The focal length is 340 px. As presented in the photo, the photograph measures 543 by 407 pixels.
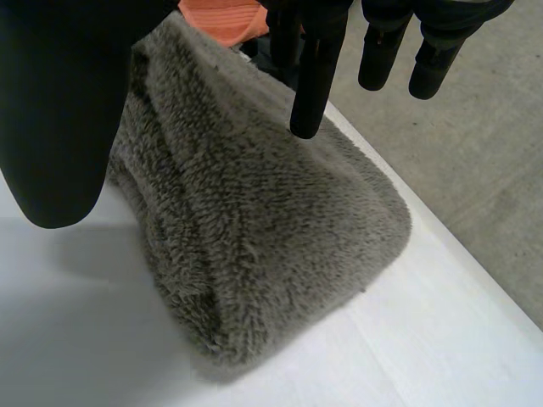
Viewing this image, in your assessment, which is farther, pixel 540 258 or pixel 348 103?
pixel 348 103

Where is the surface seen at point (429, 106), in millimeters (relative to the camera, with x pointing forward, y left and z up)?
(707, -343, 201)

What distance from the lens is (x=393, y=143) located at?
2.469 feet

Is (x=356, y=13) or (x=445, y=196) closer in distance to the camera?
(x=445, y=196)

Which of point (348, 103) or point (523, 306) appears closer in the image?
point (523, 306)

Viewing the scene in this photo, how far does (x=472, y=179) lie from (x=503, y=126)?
10.9 cm

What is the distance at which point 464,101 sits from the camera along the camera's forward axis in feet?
2.18

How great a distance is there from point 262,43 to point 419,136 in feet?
1.42

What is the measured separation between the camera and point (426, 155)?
702 millimetres

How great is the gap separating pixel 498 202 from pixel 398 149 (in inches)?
8.76

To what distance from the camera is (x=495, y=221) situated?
0.61 metres

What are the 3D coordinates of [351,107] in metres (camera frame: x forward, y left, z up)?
(0.833, -0.207, 0.233)

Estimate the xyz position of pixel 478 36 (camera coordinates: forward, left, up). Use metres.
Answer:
(0.660, -0.418, 0.327)

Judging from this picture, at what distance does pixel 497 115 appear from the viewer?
2.051ft

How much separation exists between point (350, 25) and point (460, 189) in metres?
0.51

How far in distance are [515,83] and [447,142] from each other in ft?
0.49

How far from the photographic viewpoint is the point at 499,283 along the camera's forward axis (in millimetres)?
593

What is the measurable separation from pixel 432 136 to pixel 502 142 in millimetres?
126

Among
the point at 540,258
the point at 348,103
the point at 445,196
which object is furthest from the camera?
the point at 348,103

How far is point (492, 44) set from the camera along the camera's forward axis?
0.64 m

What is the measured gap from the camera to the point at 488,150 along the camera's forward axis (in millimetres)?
629

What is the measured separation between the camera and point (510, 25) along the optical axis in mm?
627

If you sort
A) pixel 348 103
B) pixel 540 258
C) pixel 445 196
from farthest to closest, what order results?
pixel 348 103 → pixel 445 196 → pixel 540 258
